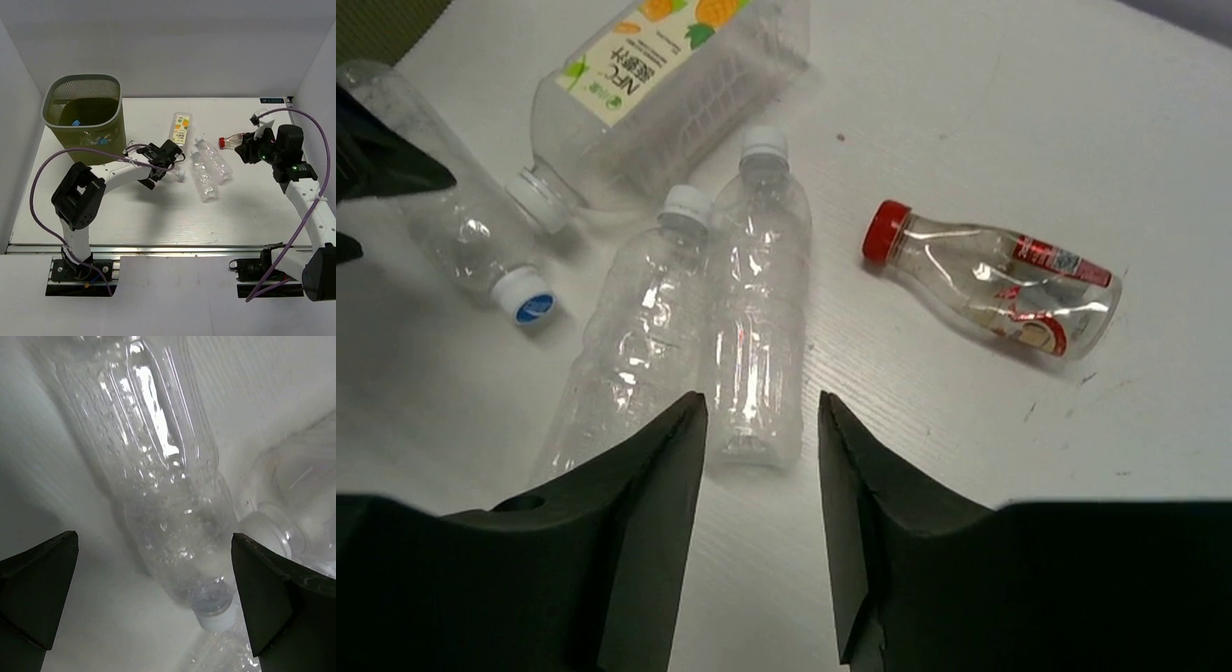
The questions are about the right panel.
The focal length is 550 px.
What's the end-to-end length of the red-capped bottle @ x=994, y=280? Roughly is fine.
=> Maybe 15 cm.
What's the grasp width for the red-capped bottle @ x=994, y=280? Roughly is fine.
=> Approximately 6 cm.
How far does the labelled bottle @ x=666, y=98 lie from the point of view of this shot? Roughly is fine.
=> Looks like 33 cm.
